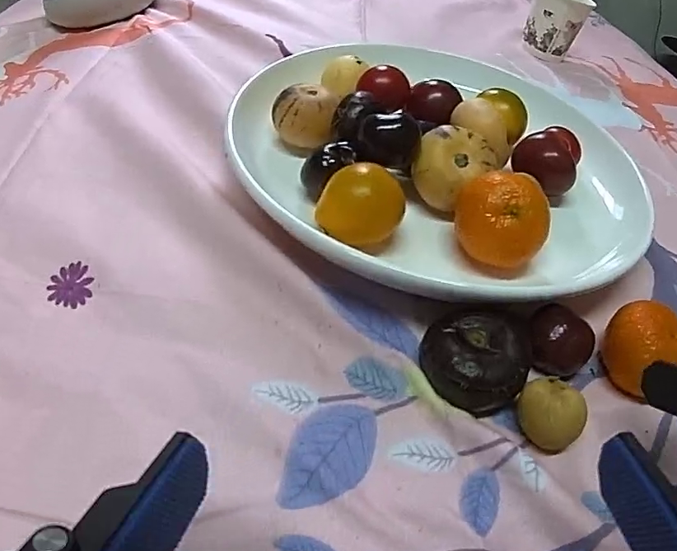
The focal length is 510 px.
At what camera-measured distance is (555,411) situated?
16.9cm

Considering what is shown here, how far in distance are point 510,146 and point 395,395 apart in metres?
0.193

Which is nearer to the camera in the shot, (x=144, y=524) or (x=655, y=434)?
(x=144, y=524)

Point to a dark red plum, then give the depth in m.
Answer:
(561,338), 0.199 m

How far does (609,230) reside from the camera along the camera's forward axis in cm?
26.9

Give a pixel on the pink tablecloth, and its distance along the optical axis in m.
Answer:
(88, 200), 0.257 m

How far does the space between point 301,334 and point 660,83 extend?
54.1cm

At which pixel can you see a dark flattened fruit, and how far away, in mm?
[474, 360], 186 mm

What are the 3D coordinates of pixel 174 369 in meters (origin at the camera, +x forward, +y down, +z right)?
(0.193, 0.036, -0.066)

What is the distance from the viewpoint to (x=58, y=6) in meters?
0.424

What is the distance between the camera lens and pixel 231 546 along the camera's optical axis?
0.479ft

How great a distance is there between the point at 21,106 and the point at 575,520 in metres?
0.435

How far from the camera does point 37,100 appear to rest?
0.331 metres

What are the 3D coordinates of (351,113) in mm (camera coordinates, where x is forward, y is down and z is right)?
(263, -87, 6)

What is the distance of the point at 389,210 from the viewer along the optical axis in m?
0.227

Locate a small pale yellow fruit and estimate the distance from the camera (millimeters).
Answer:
(553, 414), 169 millimeters

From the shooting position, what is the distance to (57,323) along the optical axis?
7.89 inches

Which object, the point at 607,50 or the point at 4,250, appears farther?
the point at 607,50

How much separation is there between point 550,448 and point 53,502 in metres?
0.187

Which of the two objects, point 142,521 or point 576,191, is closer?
point 142,521

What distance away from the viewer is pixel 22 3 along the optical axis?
494 millimetres
